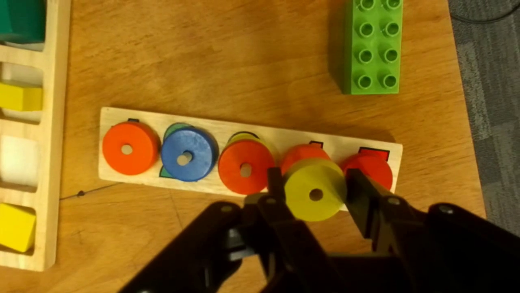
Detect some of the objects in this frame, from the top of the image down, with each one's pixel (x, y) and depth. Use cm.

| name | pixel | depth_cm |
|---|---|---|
| green toy brick | [373, 29] | 18.7 |
| wooden peg board | [50, 57] | 20.6 |
| yellow wooden block | [16, 95] | 19.2 |
| wooden peg board | [279, 141] | 21.9 |
| red wooden disc | [130, 148] | 20.7 |
| blue wooden disc | [201, 149] | 20.9 |
| red wooden disc | [297, 153] | 19.8 |
| red wooden disc | [373, 166] | 20.6 |
| red wooden disc | [243, 166] | 20.1 |
| yellow wooden block | [17, 224] | 22.6 |

